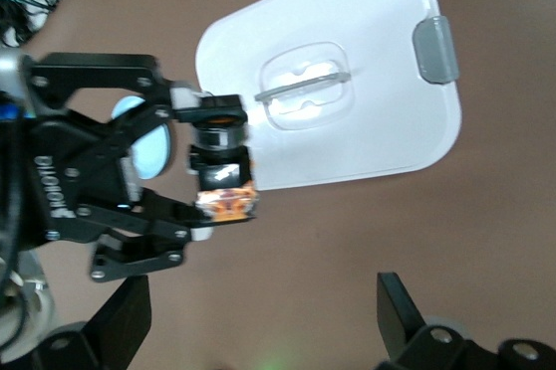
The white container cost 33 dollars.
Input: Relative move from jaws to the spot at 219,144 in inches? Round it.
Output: left by 1 in, then up by 2 in, then forward by 4 in
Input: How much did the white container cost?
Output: The white container cost 33 dollars.
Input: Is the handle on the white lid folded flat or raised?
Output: Folded flat
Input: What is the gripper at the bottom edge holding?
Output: The gripper at the bottom edge isn't holding anything.
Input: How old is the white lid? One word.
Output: Unknown
